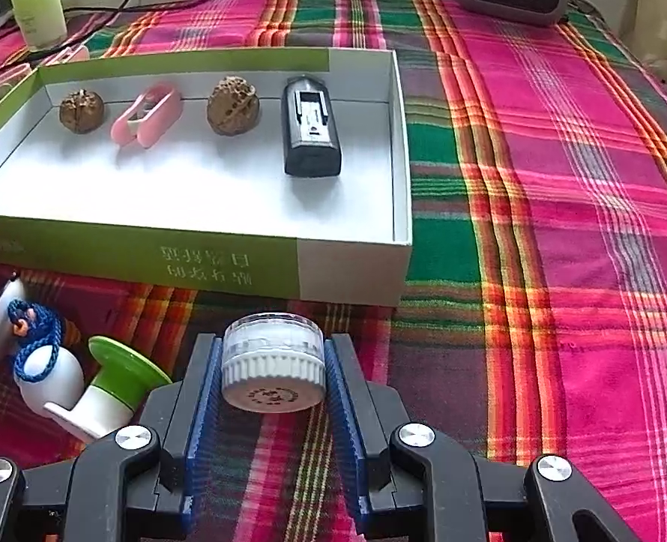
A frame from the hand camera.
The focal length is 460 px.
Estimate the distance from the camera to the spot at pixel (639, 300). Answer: 17.5 cm.
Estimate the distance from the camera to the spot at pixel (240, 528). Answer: 12.4 cm.
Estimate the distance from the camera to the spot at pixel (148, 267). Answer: 16.8 cm.
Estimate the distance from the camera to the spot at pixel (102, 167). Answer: 22.7 cm.
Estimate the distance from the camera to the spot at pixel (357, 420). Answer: 8.4 cm.
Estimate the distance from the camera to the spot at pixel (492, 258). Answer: 18.9 cm.
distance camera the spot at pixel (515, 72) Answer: 29.8 cm.
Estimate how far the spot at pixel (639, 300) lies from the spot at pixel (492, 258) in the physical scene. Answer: 7.5 cm.
